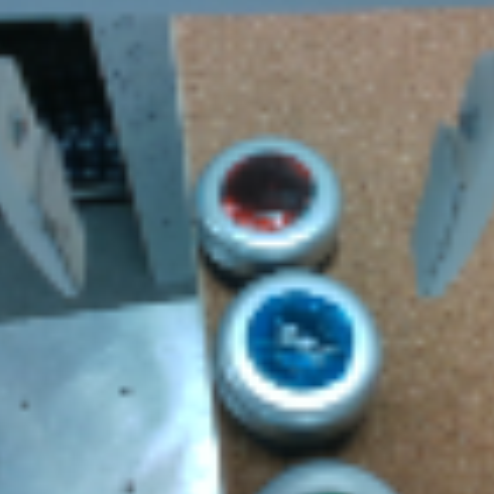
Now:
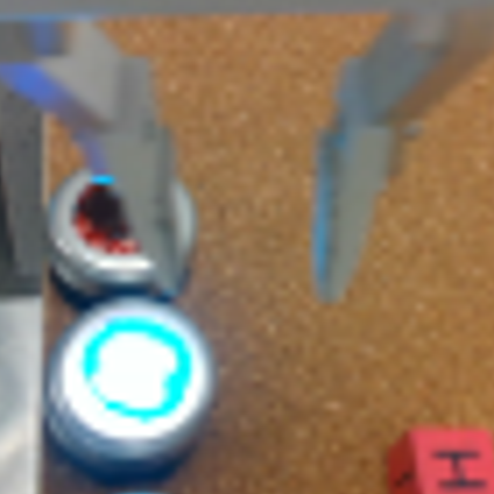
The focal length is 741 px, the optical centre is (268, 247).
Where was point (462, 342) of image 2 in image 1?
out of view
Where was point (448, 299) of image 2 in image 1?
out of view
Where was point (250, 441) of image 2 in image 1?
[422, 408]
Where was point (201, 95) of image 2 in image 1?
[328, 70]
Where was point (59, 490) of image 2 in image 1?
[239, 465]
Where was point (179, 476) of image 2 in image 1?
[354, 447]
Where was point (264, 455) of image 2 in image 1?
[439, 422]
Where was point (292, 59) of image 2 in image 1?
[418, 21]
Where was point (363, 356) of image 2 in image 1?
out of view
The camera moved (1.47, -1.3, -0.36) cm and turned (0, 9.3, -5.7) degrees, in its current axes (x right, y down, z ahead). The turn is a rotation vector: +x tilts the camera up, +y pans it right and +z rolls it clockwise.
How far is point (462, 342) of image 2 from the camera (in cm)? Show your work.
Same point in image 1: out of view, so can't triangulate
Estimated depth ≈ 38.0 cm
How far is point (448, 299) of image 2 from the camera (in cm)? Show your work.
Same point in image 1: out of view, so can't triangulate
Estimated depth ≈ 39.1 cm
